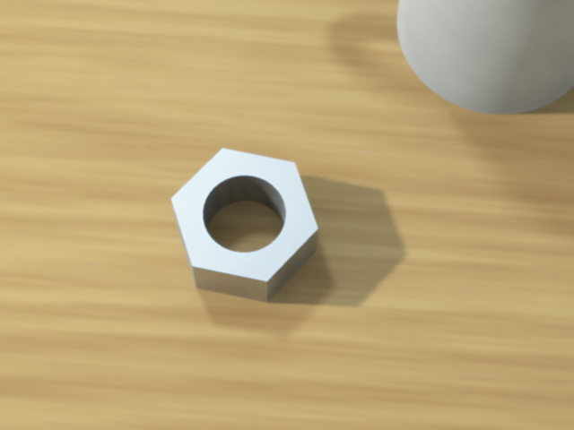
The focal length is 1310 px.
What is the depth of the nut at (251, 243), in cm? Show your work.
True span: about 4.7 cm
Edges: (222, 148), (269, 299)
Span in pixels = sqrt((269 - 222)^2 + (299 - 148)^2) = 158 px
Depth = focal length * true span / span in pixels = 1310 * 4.7 / 158 = 39.0 cm
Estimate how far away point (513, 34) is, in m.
0.374
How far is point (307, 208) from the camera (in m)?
0.387
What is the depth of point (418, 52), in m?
0.415
